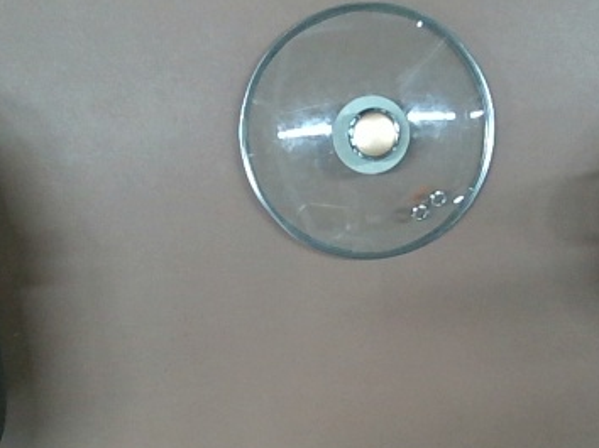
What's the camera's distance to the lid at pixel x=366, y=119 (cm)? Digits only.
57.2

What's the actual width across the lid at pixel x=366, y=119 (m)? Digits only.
0.241

